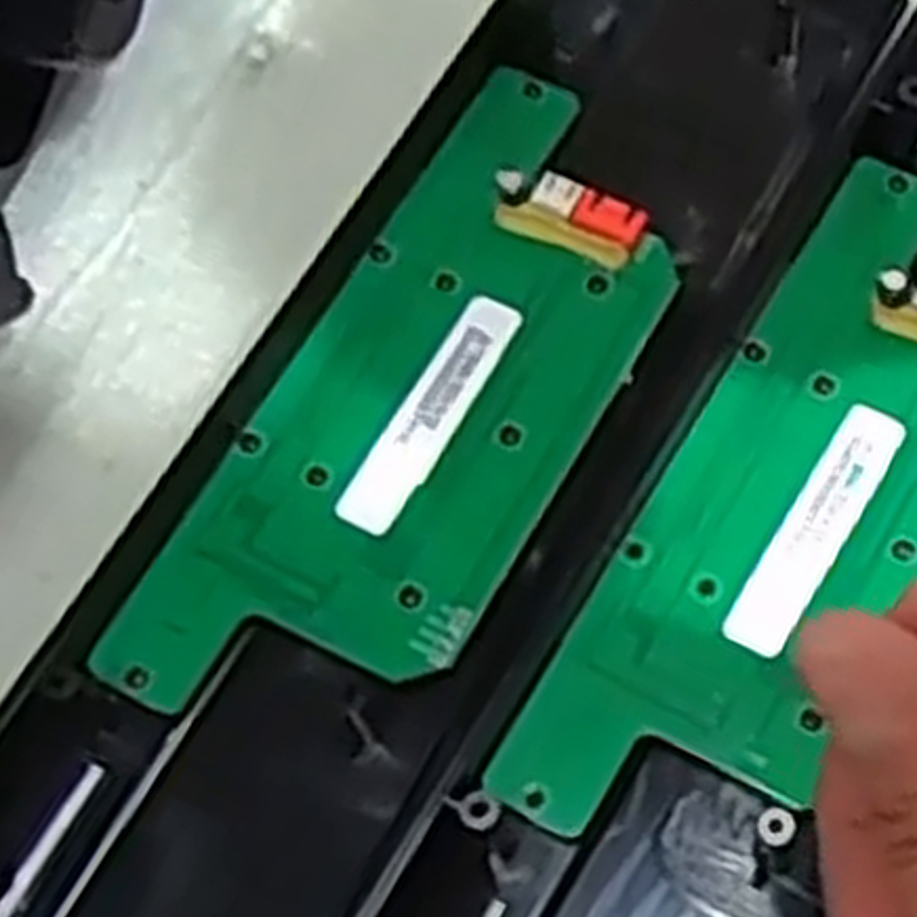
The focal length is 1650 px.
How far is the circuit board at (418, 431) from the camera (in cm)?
29.5
